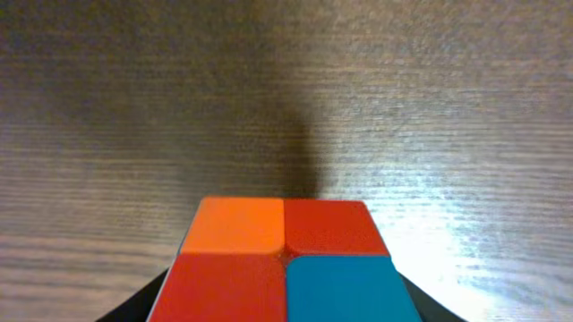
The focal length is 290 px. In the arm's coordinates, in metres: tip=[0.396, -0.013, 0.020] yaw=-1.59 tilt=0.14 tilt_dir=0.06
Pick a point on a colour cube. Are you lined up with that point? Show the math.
Colour cube: pixel (283, 260)
Going straight down, the gripper lands at: (284, 220)
Offset right in the image ~ 0.001 m
Offset up in the image ~ 0.019 m, after correcting for the viewing angle (in raw pixels, the point is below the landing spot)
Image right, in the arm's axes = (cos(yaw), sin(yaw)) = (cos(-1.59), sin(-1.59)) = (-0.019, -1.000)
Image up, in the arm's axes = (-sin(yaw), cos(yaw)) = (1.000, -0.019)
Move = offset right * image right + offset up * image up = 0.001 * (-0.019, -1.000) + 0.019 * (1.000, -0.019) = (0.019, -0.001) m
Target = tip + move = (0.396, -0.013) + (0.019, -0.001) = (0.415, -0.014) m
Length of the move = sqrt(0.019**2 + (-0.001)**2) = 0.019 m
Lined up (within 0.02 m)? 0.019 < 0.02, so yes
